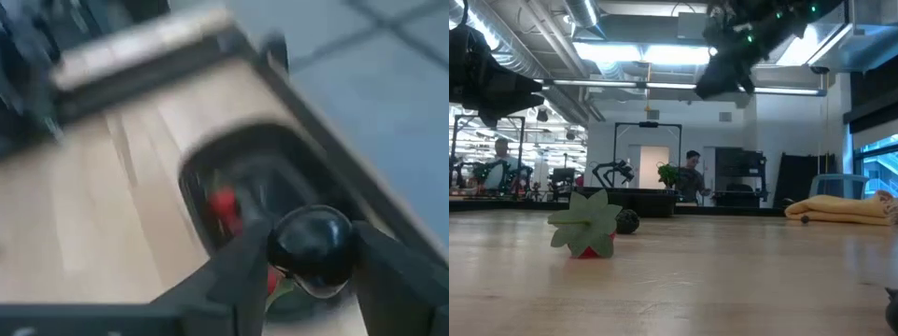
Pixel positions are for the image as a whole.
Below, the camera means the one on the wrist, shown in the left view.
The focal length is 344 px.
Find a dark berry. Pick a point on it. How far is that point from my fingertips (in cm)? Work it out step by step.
Where the fingertips would meet: at (310, 248), depth ≈ 10.9 cm
Dark berry: at (310, 249), depth ≈ 8.8 cm
Ahead = object depth − fingertip depth = 8.8 − 10.9 = -2.1 cm
Right of the fingertips ≈ -0.2 cm
Down from the fingertips ≈ -0.3 cm
Total distance = √(ahead² + right² + down²) = √((-2.1)² + (-0.2)² + (-0.3)²) = 2.1 cm
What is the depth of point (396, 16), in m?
2.03
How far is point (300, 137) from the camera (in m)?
0.40
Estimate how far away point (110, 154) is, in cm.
47.3
